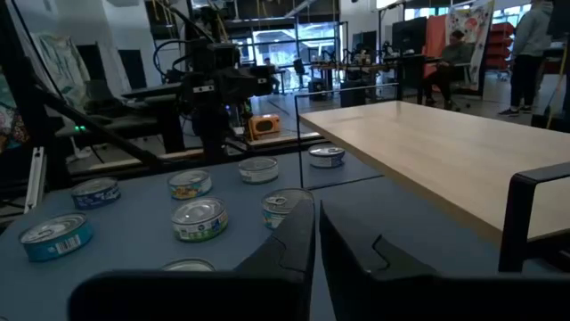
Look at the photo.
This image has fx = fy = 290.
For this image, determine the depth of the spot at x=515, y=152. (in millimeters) approximately 246 millimeters
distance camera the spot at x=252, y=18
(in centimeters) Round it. approximately 400 centimeters
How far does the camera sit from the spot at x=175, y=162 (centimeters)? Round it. approximately 73 centimeters
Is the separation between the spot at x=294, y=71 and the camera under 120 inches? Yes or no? no
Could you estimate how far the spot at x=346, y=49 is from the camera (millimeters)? approximately 4019 millimeters
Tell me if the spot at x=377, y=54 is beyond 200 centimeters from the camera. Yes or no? yes
